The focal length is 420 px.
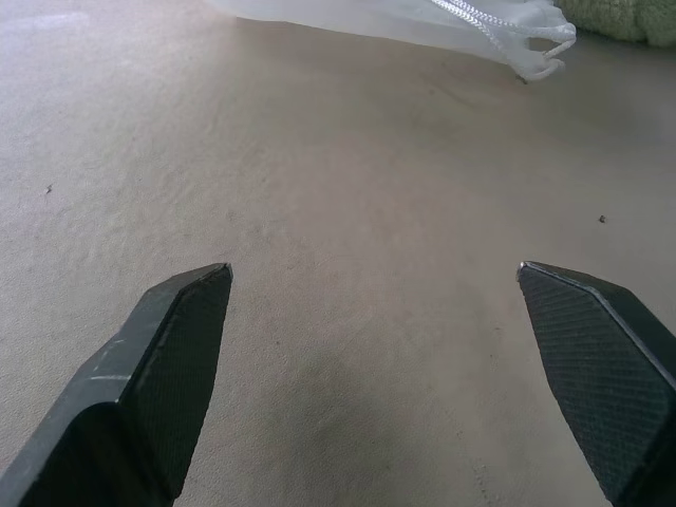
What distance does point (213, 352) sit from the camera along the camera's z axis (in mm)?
97

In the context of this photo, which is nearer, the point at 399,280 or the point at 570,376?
the point at 570,376

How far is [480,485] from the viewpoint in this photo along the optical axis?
0.318 feet

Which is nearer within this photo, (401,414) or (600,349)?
(600,349)

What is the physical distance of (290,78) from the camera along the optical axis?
7.13 inches

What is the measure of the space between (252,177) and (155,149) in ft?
0.120

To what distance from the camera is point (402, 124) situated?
174 mm

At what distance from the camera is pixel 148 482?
63 mm

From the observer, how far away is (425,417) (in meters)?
0.105

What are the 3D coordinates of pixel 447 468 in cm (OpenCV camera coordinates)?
(2.6, 5.1, 9.9)

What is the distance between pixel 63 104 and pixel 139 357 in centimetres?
13.8

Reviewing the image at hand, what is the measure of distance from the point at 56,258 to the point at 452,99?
0.164m

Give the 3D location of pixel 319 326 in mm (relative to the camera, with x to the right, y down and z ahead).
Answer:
(-5, 20, 117)

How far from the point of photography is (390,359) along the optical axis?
11.4 centimetres

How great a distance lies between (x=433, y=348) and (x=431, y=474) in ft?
0.107

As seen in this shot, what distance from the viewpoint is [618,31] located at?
9.09 inches

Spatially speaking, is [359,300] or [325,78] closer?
[359,300]
